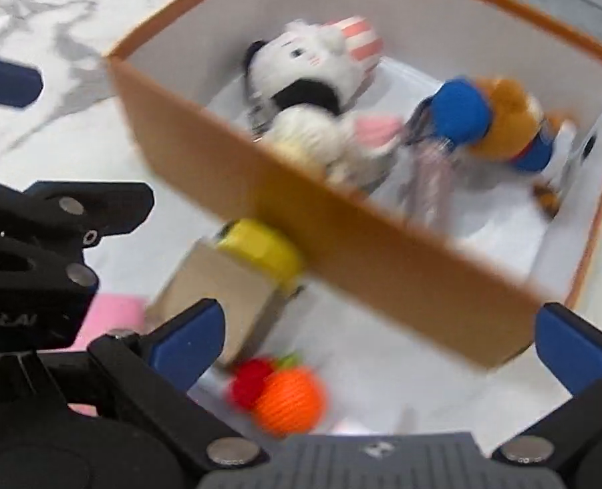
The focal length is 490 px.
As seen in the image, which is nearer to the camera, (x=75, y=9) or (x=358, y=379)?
(x=358, y=379)

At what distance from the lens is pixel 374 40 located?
0.367 metres

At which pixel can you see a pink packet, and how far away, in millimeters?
(431, 178), 315 millimeters

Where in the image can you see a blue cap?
(460, 112)

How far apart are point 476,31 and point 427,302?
222 mm

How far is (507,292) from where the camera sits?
0.219 m

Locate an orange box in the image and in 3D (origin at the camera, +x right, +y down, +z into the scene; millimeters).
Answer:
[391, 265], at (47, 11, 261)

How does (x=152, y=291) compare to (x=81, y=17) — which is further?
(x=81, y=17)

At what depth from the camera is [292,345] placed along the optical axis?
31.9cm

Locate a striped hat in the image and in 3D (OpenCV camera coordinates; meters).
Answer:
[363, 41], at (0.046, -0.157, 0.363)

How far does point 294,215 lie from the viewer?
279 millimetres

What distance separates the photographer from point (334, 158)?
1.011 feet

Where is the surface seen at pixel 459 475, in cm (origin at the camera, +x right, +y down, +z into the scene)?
(1.8, 2.8, 5.2)

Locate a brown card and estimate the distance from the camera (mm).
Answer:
(237, 278), 293 mm

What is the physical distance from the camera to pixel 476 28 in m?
0.343

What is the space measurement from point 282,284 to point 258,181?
67 mm

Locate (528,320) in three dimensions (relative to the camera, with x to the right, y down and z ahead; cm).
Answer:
(11.1, 4.0, 22.6)

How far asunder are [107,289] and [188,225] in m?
0.076

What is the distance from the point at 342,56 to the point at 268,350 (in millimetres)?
220

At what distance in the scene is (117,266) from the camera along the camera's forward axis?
1.125ft

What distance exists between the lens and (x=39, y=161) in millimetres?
386

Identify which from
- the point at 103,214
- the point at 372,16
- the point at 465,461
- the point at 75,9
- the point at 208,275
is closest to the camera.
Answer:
the point at 465,461
